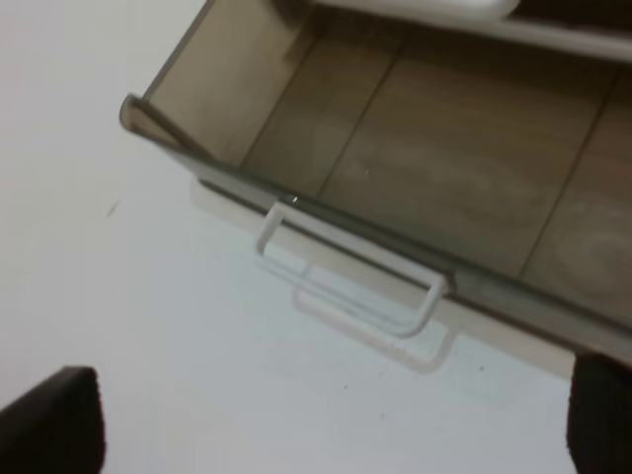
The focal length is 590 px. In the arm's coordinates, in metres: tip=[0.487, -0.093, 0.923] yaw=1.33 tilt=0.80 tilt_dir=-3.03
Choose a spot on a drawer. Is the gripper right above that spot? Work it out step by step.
Drawer: at (426, 149)
Going straight down, the gripper lands at: (461, 431)
Error right in the picture ≈ -0.008 m
Error up in the picture ≈ 0.170 m
Picture right, in the arm's axes = (cos(yaw), sin(yaw)) = (cos(1.33), sin(1.33)) = (0.238, 0.971)
Picture up, in the arm's axes = (-sin(yaw), cos(yaw)) = (-0.971, 0.238)
Move = error right × picture right + error up × picture up = -0.008 × (0.238, 0.971) + 0.170 × (-0.971, 0.238) = (-0.167, 0.033) m
New position = tip + move = (0.487, -0.093) + (-0.167, 0.033) = (0.320, -0.060) m
Length of the move = √((-0.167)² + 0.033²) = 0.170 m
Lined up (within 0.02 m)? 0.170 ≥ 0.02, so no
